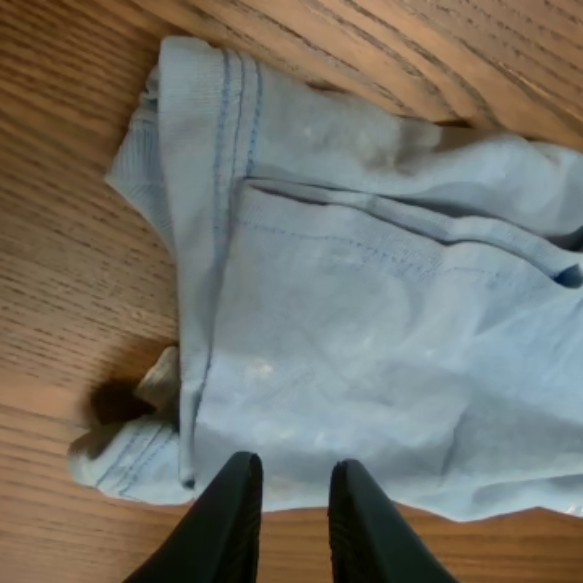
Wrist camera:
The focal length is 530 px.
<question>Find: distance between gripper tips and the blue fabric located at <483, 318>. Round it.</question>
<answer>approx. 12 cm</answer>
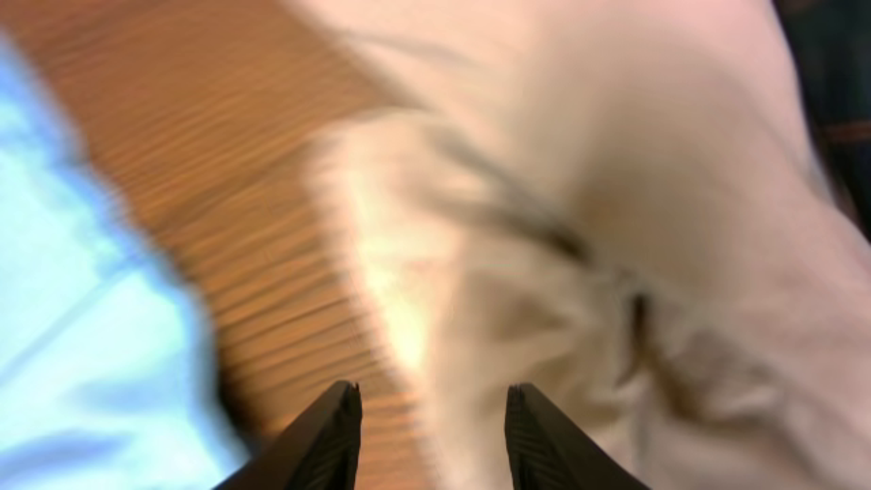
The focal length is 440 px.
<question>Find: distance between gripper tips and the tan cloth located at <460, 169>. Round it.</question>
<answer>approx. 11 cm</answer>
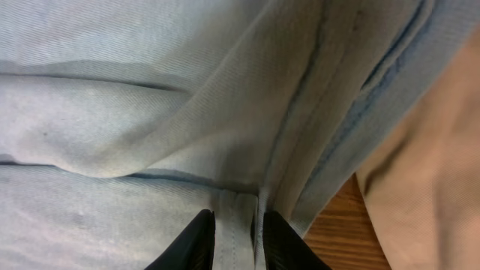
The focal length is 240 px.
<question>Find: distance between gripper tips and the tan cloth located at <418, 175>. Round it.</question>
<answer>approx. 7 cm</answer>
